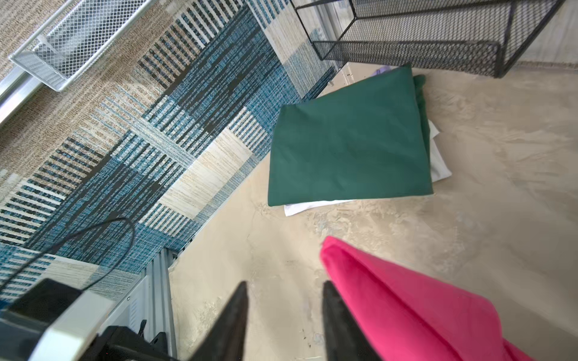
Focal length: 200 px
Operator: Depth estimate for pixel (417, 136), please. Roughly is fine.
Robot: 27 cm.
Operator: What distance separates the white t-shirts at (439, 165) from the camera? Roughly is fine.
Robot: 28 cm.
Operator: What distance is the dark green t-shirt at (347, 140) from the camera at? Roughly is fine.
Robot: 33 cm.
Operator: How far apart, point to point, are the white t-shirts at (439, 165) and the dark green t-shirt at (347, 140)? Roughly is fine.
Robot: 13 cm.
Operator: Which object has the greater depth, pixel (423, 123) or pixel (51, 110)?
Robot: Pixel (51, 110).
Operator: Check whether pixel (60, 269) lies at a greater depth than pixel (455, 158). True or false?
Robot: True.
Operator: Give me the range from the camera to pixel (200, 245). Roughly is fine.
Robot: 50 cm.
